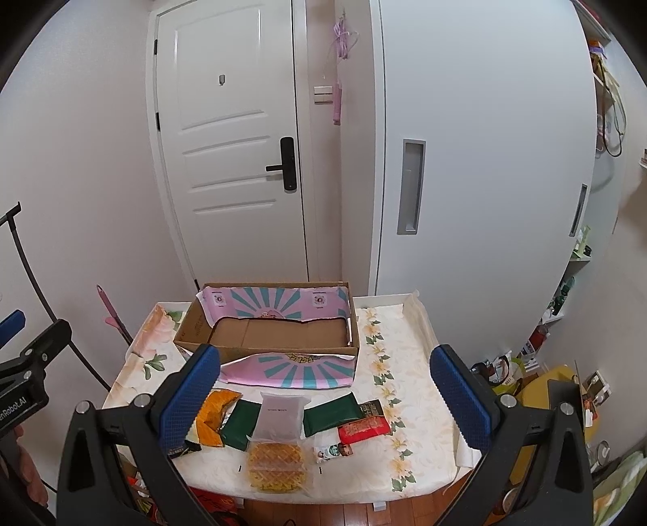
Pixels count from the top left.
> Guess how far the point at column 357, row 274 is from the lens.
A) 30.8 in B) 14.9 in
A)
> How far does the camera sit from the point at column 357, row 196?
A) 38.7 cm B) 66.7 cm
B)
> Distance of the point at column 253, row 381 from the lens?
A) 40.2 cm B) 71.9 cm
A)
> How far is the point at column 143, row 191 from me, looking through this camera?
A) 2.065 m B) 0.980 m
B)
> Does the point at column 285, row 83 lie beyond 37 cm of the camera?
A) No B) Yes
B)
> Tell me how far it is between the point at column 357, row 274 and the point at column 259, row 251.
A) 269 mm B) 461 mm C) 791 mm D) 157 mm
C)
